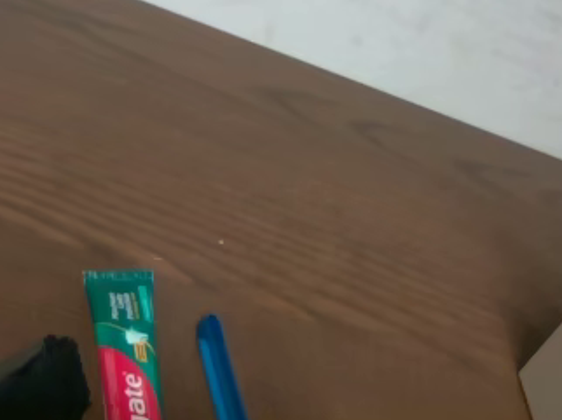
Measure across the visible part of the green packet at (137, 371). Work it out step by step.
True size ≈ 2.3 cm
Endpoints: (101, 374), (158, 370)
Apparent size = sqrt((158 - 101)^2 + (374 - 370)^2) = 57 px
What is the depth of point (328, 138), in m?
0.498
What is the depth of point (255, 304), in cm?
31.8
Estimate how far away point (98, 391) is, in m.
0.245
